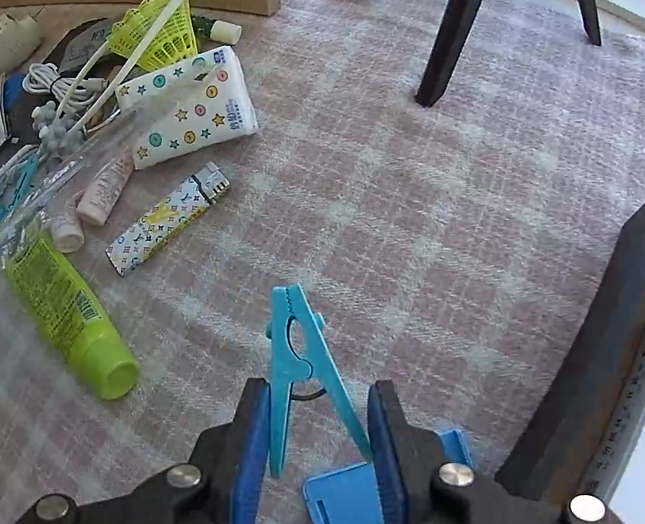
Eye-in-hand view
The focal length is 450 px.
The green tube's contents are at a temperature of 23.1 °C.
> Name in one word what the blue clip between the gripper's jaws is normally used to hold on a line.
Laundry
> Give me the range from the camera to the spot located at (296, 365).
13 cm.
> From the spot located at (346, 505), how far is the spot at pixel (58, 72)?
36 cm.
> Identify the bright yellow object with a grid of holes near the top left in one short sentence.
It is a small plastic basket.
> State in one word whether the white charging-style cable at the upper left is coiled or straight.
Coiled
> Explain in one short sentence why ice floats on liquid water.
Ice floats because it is less dense than liquid water.
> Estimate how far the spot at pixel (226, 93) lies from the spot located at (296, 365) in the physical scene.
18 cm.
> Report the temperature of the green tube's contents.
23.1 °C
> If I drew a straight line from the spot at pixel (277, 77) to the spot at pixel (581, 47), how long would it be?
23 cm.
